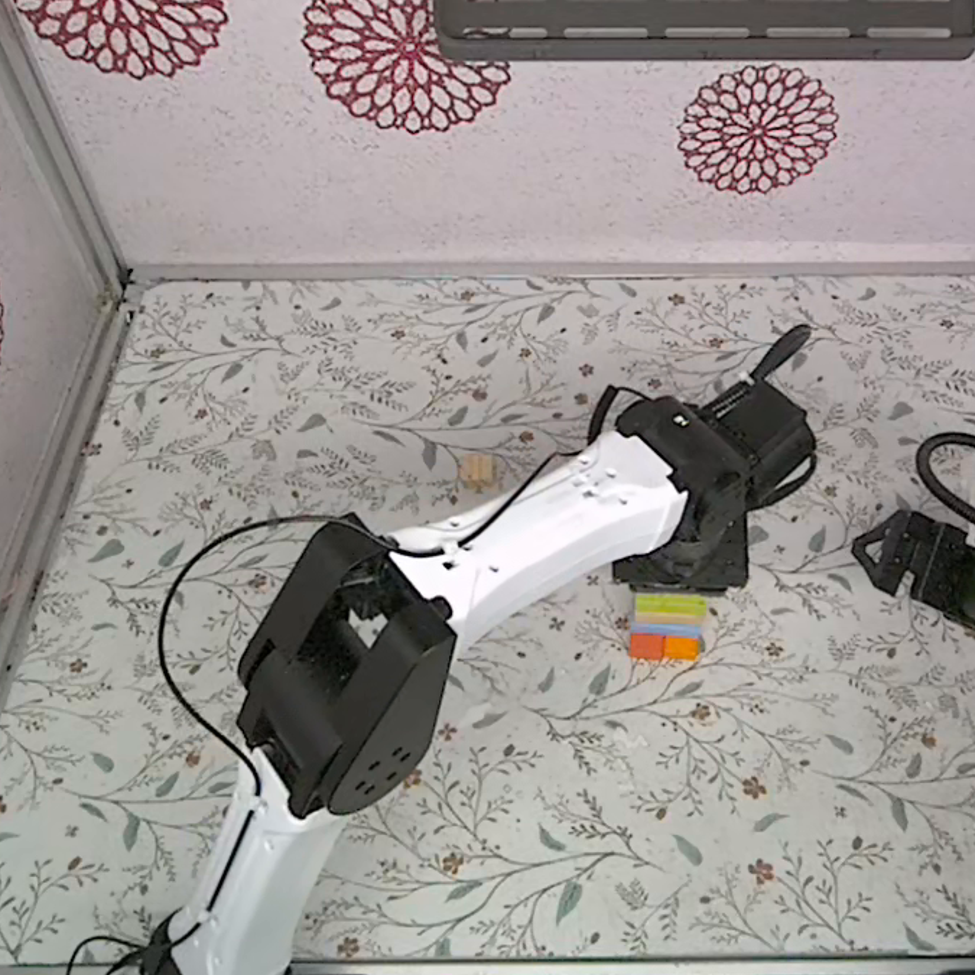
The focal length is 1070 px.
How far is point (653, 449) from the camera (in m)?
0.64
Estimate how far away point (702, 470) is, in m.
0.63
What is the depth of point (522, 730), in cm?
90.2
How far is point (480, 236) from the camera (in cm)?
125.4
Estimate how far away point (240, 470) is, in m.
1.07
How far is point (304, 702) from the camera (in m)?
0.53
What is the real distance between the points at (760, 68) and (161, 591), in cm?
77.1
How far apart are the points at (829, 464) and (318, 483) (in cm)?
50.8
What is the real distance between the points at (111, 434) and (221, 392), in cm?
11.5
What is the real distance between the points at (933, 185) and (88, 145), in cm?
92.6
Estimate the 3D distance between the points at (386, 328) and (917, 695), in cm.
65.8
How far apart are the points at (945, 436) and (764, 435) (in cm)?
18.6
